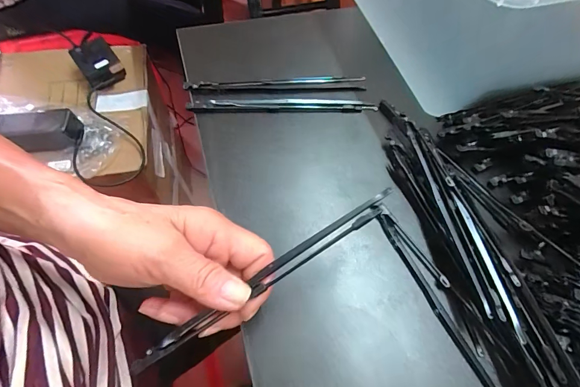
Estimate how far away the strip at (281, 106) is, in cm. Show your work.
Opposite edges: (186, 106), (377, 106)
Real size: about 19.5 cm
Size in the image = 377 - 186 = 191 px
Focal length: about 340 px
Distance from the camera = focal length * real size / size in the image = 340 * 19.5 / 191 = 34.7 cm
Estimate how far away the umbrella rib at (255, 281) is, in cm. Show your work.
Opposite edges: (130, 368), (391, 191)
Real size: about 19.6 cm
Size in the image = sqrt((391 - 130)^2 + (368 - 191)^2) = 315 px
Distance from the camera = focal length * real size / size in the image = 340 * 19.6 / 315 = 21.2 cm
